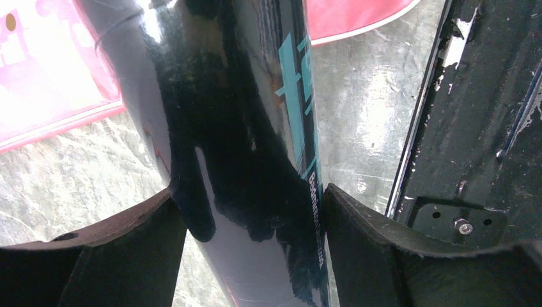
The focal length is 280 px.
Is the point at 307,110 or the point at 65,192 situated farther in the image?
the point at 65,192

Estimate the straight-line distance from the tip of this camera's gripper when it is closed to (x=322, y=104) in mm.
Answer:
95

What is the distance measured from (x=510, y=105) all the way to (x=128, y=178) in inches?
12.30

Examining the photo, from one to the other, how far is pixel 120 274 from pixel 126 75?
0.056m

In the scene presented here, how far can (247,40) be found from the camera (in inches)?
2.81

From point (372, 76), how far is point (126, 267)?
7.47 inches

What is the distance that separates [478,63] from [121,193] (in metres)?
0.310

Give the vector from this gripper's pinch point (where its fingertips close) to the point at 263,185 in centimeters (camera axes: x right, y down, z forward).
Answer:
(0.4, -0.7, -5.2)

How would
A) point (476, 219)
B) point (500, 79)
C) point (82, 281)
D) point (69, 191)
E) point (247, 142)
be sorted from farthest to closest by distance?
point (69, 191) → point (476, 219) → point (500, 79) → point (247, 142) → point (82, 281)

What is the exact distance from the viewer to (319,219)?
4.90 inches

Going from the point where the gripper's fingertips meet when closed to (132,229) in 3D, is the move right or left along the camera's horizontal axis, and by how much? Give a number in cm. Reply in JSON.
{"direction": "left", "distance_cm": 3.6}

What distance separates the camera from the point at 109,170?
0.251 meters

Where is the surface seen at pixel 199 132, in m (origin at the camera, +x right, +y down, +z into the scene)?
(-0.021, -0.007, 0.084)

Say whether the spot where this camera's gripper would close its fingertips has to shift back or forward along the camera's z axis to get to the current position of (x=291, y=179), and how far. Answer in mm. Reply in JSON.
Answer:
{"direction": "back", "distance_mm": 48}

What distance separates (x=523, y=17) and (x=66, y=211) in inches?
15.99

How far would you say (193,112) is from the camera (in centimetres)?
8.0

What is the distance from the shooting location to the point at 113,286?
0.074 metres

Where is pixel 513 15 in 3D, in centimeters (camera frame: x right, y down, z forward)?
(15.7, -9.0, 17.6)

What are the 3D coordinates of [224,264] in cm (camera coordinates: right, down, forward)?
(-2.1, 4.9, 12.5)

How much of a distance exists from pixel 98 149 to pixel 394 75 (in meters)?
0.253

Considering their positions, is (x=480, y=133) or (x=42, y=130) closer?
(x=480, y=133)

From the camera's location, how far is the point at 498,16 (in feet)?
0.583

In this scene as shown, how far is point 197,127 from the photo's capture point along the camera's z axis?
83 millimetres

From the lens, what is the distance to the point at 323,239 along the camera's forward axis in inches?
5.32

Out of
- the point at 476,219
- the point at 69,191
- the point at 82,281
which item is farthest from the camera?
the point at 69,191

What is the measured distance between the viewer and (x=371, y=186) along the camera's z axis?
0.230 metres
